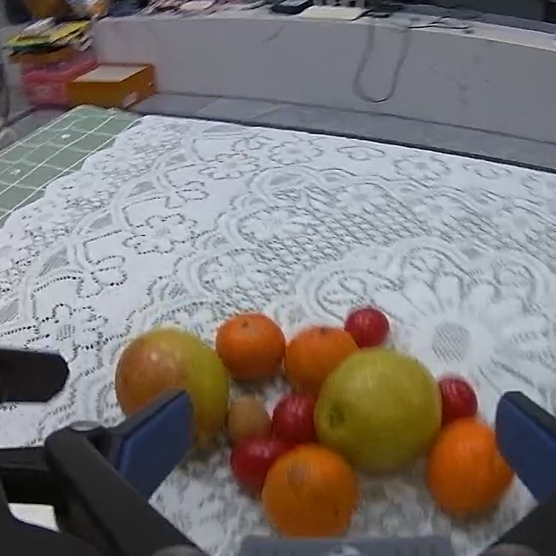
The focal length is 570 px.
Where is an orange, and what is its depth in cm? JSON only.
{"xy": [310, 488], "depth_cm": 23.7}
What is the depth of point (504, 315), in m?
0.400
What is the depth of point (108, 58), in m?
2.052
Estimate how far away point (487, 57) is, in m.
1.608
